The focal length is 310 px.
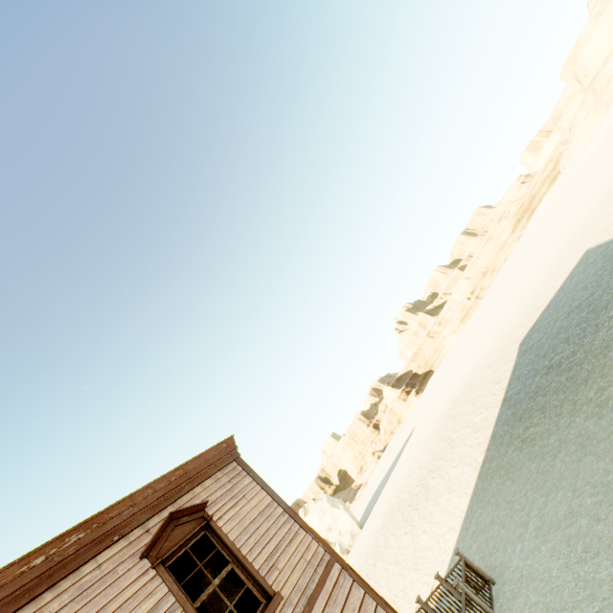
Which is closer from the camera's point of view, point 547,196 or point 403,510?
point 403,510

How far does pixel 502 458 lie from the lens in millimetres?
11867

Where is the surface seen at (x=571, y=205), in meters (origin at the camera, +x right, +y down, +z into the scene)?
(29.86, -11.39, 34.56)

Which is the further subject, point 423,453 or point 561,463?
point 423,453

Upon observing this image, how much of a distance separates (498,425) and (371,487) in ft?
173

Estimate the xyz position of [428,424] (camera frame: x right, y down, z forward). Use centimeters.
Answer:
(1458, 1412, 3659)

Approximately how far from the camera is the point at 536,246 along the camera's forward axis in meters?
41.6

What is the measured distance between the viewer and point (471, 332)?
2189 inches

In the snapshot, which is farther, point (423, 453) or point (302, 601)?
point (423, 453)

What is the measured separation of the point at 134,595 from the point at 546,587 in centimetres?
775

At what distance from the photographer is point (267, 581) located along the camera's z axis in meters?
5.36

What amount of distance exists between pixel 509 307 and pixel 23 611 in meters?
38.2

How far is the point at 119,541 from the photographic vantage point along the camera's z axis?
4.90 meters

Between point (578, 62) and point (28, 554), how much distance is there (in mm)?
91985

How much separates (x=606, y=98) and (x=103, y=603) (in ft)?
277

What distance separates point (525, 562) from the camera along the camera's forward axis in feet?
23.8

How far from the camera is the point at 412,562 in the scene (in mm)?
14234

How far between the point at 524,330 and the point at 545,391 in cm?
1030

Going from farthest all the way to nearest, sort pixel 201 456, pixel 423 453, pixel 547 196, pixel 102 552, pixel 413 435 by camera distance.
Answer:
pixel 547 196, pixel 413 435, pixel 423 453, pixel 201 456, pixel 102 552

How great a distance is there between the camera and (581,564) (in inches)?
228

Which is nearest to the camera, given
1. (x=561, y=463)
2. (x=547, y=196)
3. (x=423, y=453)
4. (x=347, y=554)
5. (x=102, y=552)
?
(x=102, y=552)

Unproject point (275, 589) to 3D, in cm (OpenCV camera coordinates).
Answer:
(-54, 489, 530)

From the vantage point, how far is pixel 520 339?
20.1 m
